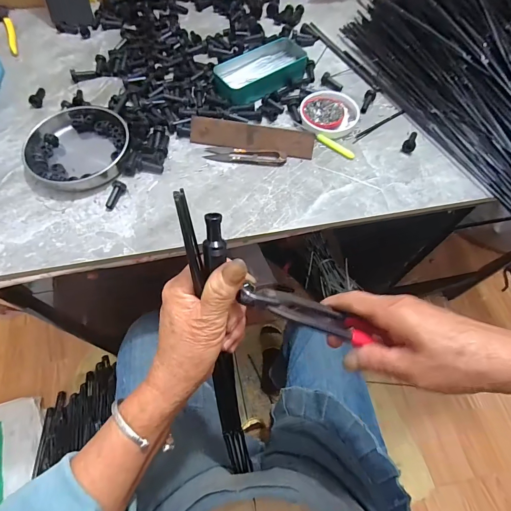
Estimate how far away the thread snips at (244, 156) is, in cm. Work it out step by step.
Edges: (206, 154), (286, 160)
True span: about 11.6 cm
Apparent span = sqrt((286 - 206)^2 + (160 - 154)^2) = 80 px
Focal length: about 330 px
Distance from the camera = focal length * true span / apparent span = 330 * 11.6 / 80 = 47.9 cm
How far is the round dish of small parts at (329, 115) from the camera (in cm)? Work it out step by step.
Edges: (299, 114), (360, 114)
True span: about 9.4 cm
Apparent span = 360 - 299 = 61 px
Distance from the camera = focal length * true span / apparent span = 330 * 9.4 / 61 = 50.9 cm
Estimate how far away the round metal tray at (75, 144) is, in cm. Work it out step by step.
Edges: (22, 148), (127, 148)
True span: about 14.7 cm
Apparent span = 127 - 22 = 105 px
Distance from the camera = focal length * true span / apparent span = 330 * 14.7 / 105 = 46.2 cm
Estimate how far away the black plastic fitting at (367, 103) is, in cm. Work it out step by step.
Edges: (373, 89), (361, 113)
True span: about 4.2 cm
Apparent span = sqrt((373 - 361)^2 + (113 - 89)^2) = 27 px
Distance from the camera = focal length * true span / apparent span = 330 * 4.2 / 27 = 51.3 cm
